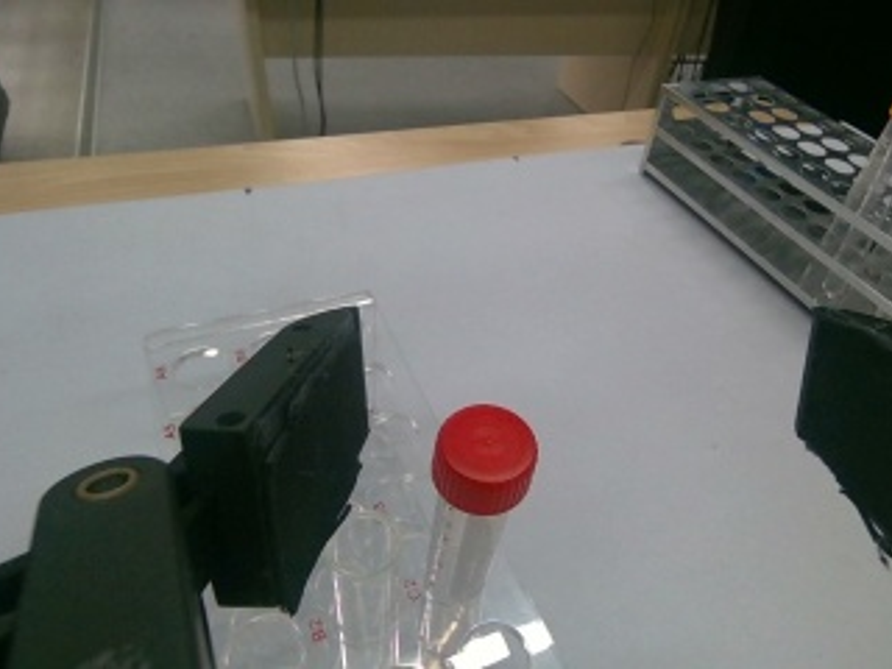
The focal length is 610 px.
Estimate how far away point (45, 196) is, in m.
0.39
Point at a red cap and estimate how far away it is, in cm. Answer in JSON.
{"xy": [486, 441], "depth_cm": 12.2}
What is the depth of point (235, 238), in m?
0.36
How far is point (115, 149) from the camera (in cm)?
166.4
